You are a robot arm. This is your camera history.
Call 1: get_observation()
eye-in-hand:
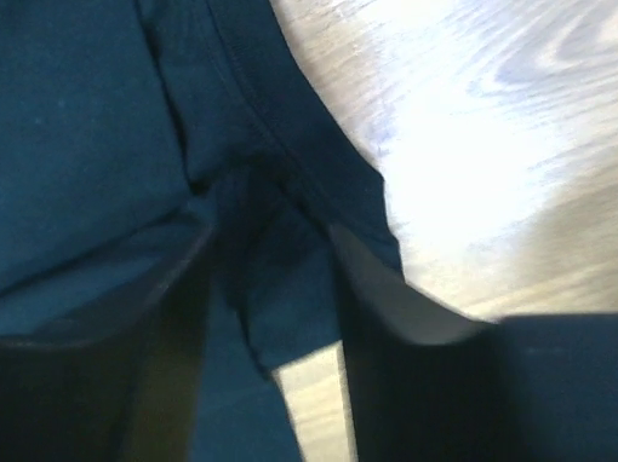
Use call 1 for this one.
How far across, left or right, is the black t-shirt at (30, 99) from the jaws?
9.2 cm to the left
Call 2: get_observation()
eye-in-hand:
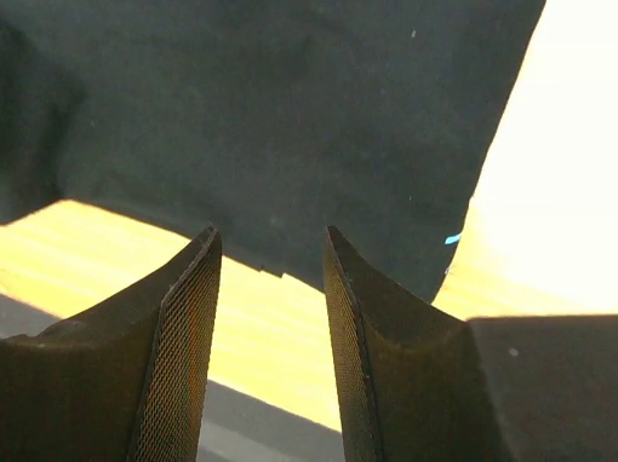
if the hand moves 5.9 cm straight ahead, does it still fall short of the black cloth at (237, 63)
yes
